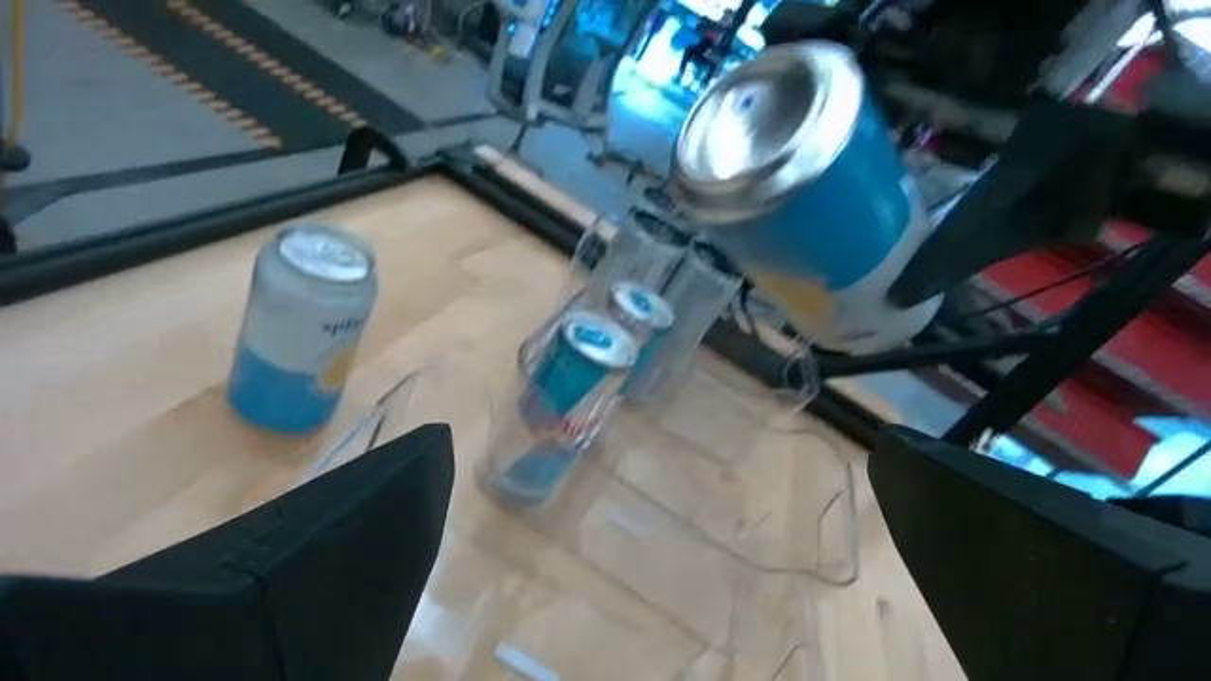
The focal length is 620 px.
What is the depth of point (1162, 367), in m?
3.378
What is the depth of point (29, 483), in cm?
29.3
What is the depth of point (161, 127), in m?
2.240
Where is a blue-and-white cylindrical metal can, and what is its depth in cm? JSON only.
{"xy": [791, 182], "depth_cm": 17.5}
